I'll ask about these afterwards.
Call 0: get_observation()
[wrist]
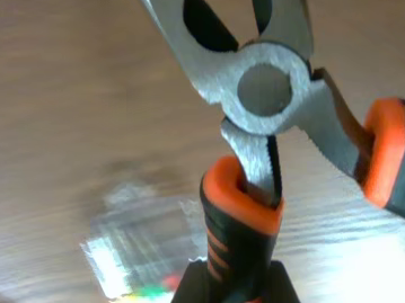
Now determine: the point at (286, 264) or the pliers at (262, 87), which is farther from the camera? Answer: The point at (286, 264)
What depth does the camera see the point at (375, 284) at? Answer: About 9.5 inches
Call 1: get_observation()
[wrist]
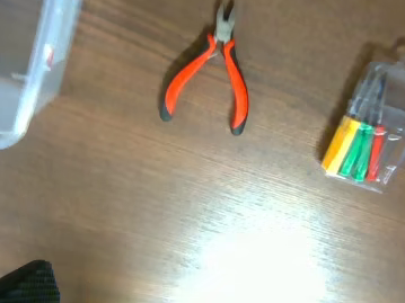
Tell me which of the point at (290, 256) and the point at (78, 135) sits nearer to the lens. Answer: The point at (78, 135)
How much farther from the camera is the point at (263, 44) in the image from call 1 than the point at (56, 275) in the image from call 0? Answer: 2.0 inches
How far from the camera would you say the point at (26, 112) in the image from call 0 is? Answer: About 9.0 inches
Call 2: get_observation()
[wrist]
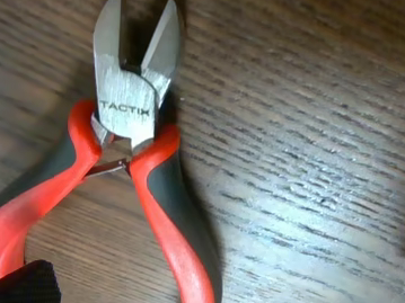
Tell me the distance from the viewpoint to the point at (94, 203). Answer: About 4.2 inches
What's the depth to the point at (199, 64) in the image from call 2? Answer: About 3.1 inches
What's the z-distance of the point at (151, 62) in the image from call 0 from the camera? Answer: About 8.3 inches
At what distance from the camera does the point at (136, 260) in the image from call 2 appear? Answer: About 4.7 inches
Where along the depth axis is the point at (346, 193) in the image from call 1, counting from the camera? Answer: About 14.3 inches
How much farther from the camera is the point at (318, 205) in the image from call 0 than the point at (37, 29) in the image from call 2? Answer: 5.8 inches
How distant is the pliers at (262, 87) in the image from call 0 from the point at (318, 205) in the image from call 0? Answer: About 7.0 inches
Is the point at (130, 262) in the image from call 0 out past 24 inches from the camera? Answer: No
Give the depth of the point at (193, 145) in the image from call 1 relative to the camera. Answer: About 13.4 inches
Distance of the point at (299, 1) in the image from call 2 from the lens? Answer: About 2.7 inches
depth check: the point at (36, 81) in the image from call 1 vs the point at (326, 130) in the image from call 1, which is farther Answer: The point at (326, 130) in the image from call 1
